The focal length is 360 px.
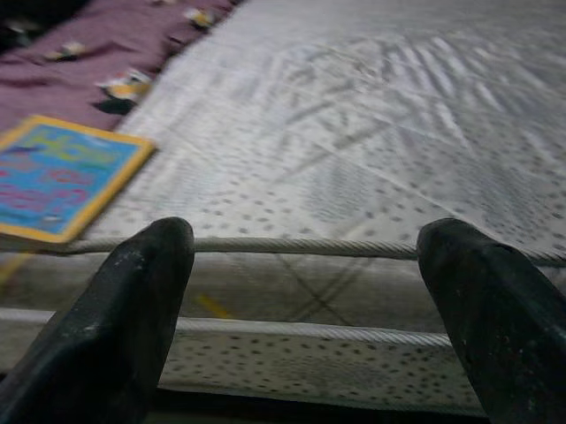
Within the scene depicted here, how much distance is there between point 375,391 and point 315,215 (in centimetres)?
18.5

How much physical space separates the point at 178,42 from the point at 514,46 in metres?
0.646

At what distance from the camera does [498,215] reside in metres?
0.293

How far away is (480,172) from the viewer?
340mm

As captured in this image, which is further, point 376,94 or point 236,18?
point 236,18

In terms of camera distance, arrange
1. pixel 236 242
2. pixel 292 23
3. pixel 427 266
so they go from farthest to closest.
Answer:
pixel 292 23 → pixel 236 242 → pixel 427 266

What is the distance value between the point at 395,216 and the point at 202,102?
1.200ft

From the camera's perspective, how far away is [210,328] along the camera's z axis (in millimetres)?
310

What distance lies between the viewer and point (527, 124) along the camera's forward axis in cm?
40.1

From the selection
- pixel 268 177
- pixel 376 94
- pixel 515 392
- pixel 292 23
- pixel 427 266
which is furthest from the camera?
pixel 292 23

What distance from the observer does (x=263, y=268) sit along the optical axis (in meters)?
0.289

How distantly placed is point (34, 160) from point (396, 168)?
380 millimetres

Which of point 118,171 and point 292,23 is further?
point 292,23

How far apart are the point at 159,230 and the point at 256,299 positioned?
0.220 metres

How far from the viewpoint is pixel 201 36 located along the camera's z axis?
33.93 inches

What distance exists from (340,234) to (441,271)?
0.207 m

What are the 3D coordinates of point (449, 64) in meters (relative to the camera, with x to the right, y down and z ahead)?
(0.260, -0.235, 0.567)

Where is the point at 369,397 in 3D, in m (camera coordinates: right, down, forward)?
(0.084, 0.184, 0.360)

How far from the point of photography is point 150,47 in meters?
0.698

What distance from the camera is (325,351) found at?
1.016 ft

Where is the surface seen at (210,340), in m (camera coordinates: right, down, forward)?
(-0.066, 0.114, 0.321)

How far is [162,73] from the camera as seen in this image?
667 mm

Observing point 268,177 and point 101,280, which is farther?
point 268,177
